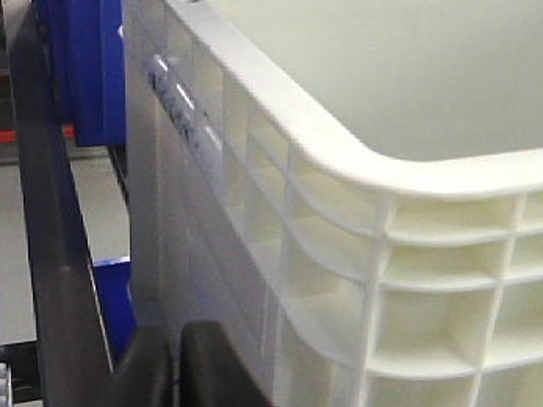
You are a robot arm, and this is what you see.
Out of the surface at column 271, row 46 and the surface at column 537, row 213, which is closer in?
surface at column 537, row 213
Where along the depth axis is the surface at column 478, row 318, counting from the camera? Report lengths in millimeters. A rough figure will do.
187
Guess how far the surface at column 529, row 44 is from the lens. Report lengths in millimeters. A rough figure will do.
499
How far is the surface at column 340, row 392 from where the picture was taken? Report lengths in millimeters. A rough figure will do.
204
